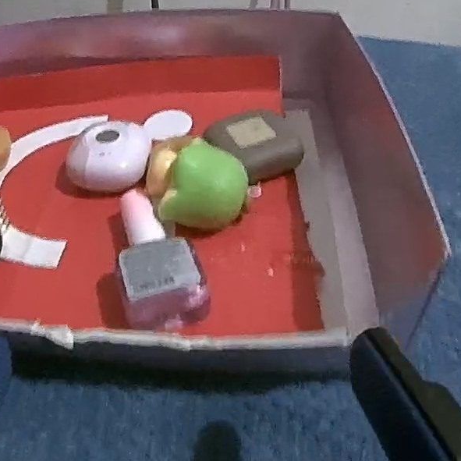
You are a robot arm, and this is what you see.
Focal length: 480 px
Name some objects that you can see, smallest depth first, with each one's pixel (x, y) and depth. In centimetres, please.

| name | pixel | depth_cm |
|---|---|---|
| pink nail polish bottle | [162, 280] | 18.4 |
| green toy figure | [208, 186] | 21.3 |
| grey plastic case | [267, 146] | 25.0 |
| white toy head | [108, 157] | 25.0 |

